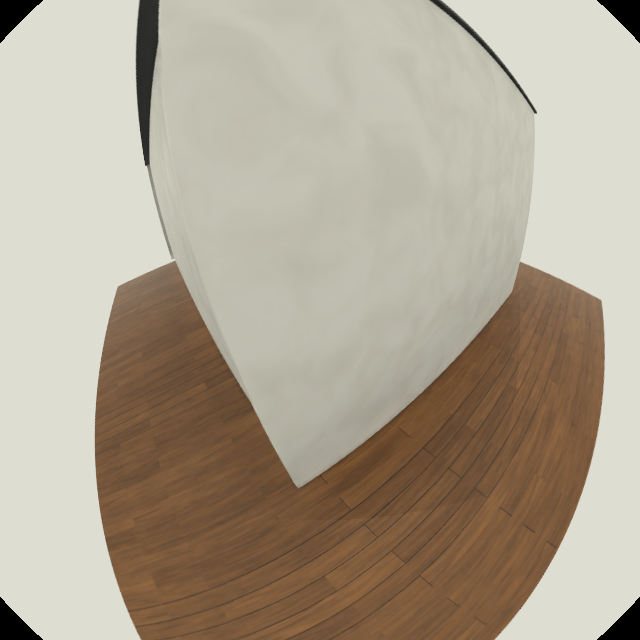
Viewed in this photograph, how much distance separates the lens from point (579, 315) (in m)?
2.73

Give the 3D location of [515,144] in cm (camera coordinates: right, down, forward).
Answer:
(196.9, -176.8, 158.7)

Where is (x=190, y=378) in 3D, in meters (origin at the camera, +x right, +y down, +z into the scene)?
(-1.498, 0.677, 2.638)

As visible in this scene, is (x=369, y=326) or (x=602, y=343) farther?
(x=602, y=343)

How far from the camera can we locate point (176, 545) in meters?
1.15

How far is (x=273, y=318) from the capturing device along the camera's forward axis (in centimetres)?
84.5

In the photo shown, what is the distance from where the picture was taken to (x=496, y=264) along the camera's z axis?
2231mm

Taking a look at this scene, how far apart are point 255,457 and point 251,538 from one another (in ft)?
2.27

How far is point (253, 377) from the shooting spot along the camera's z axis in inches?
35.48

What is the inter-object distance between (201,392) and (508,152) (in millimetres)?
3906

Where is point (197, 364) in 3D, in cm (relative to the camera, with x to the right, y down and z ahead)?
(-149.1, 54.2, 282.8)

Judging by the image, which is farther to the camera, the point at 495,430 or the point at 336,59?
the point at 495,430

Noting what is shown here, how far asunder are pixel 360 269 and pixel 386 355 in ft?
2.10

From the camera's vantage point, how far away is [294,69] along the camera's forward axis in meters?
0.48

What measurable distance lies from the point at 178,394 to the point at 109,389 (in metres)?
1.25

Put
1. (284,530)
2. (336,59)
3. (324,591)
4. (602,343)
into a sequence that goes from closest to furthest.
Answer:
(336,59)
(324,591)
(284,530)
(602,343)

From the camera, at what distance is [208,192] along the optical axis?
1.792 feet

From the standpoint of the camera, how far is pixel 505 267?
8.426ft

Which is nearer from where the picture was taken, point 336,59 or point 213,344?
point 336,59

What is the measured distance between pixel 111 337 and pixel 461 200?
17.228ft

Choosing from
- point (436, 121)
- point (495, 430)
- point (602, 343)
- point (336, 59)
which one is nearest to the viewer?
point (336, 59)

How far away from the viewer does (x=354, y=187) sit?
803 mm

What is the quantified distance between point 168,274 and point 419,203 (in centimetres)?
631.2
